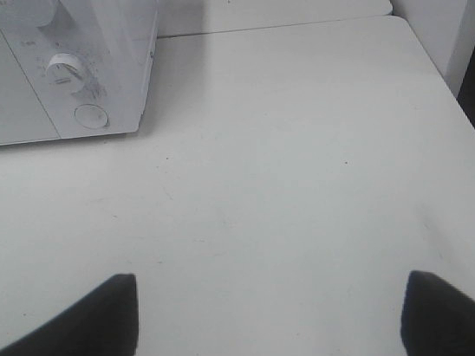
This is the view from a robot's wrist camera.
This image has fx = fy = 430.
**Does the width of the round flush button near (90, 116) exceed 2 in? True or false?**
false

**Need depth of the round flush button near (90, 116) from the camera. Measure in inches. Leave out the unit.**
19.5

